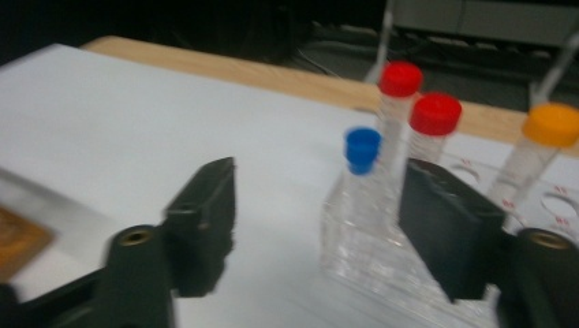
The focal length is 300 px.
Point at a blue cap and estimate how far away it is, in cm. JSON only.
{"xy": [362, 137], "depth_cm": 13.5}
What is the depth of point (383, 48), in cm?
154.9
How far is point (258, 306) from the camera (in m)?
0.195
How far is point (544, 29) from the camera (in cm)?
124.3
